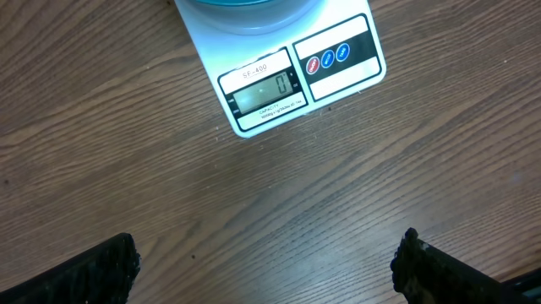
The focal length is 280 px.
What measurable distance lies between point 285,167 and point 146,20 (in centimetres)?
19.3

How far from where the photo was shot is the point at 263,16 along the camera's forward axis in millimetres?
226

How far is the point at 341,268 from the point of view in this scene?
0.981ft

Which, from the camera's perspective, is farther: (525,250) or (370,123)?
(525,250)

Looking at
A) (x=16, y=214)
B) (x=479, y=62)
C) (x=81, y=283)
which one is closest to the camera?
(x=81, y=283)

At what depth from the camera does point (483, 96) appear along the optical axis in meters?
0.27

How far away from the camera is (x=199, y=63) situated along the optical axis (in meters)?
0.26

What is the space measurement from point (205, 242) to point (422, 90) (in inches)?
10.65

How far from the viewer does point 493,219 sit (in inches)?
11.39

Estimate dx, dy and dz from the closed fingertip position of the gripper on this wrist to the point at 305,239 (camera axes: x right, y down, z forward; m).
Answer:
(0.037, 0.059, 0.198)

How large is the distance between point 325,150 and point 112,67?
0.23 meters

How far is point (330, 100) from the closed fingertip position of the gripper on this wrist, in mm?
188

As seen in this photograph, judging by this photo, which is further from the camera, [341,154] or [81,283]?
[341,154]

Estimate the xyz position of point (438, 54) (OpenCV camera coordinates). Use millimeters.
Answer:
(160, -94, 262)

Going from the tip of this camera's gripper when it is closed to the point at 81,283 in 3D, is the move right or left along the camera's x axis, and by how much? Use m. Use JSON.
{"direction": "left", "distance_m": 0.048}

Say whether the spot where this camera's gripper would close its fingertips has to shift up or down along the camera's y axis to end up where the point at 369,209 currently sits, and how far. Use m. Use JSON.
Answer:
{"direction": "down", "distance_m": 0.027}

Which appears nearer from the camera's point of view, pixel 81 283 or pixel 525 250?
pixel 81 283

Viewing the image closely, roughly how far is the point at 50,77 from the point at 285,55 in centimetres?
23.0

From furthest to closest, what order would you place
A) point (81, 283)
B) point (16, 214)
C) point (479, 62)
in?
point (16, 214) > point (479, 62) > point (81, 283)

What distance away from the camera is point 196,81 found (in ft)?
0.87

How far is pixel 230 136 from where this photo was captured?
0.902 ft

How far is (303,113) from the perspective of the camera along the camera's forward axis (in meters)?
0.26

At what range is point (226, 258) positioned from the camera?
0.30 m

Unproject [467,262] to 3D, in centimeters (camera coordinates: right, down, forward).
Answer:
(21.5, 12.0, 29.8)

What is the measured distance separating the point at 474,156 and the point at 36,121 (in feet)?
1.46

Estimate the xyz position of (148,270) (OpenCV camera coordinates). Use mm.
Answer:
(-135, 130, 299)

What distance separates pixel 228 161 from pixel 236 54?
104mm
